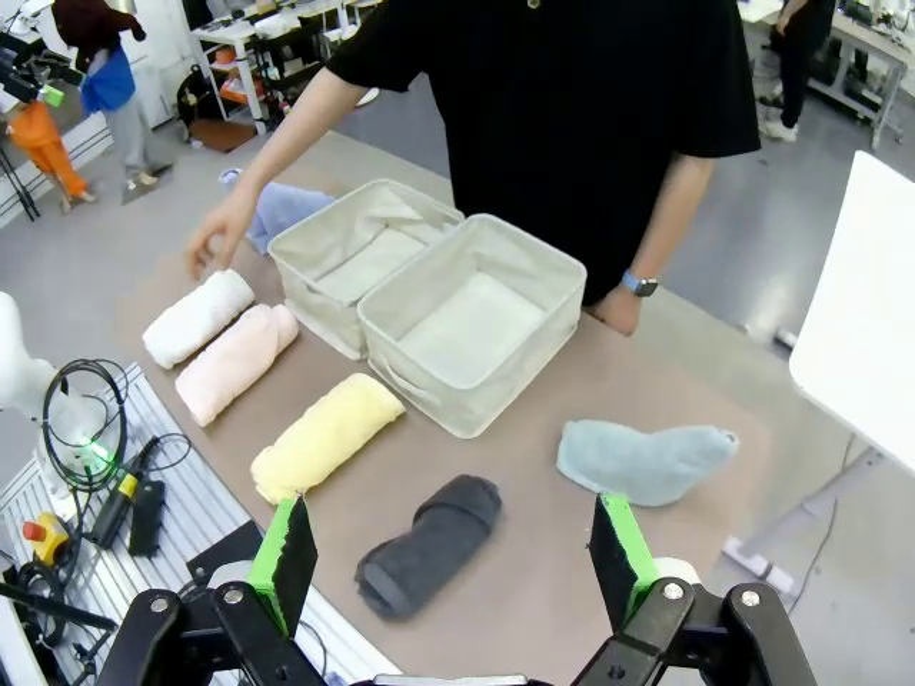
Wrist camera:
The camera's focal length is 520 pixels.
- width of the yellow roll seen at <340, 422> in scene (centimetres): 8.1
